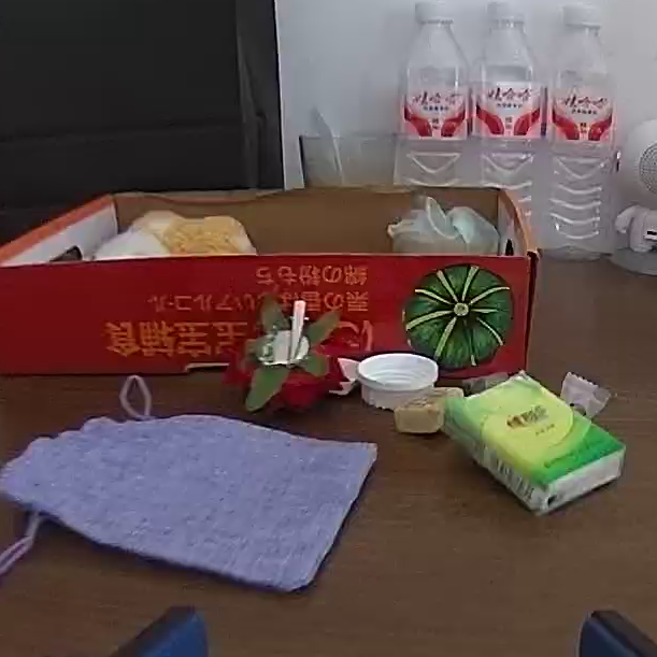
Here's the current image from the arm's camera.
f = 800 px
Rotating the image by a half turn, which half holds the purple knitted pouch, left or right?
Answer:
right
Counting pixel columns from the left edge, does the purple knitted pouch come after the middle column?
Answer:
no
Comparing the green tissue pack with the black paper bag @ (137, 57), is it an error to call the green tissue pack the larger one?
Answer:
yes
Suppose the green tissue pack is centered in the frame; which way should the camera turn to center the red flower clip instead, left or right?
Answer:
left
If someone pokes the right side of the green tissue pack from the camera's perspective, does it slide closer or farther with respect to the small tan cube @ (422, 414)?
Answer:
closer
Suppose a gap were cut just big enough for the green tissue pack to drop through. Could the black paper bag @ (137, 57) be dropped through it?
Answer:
no
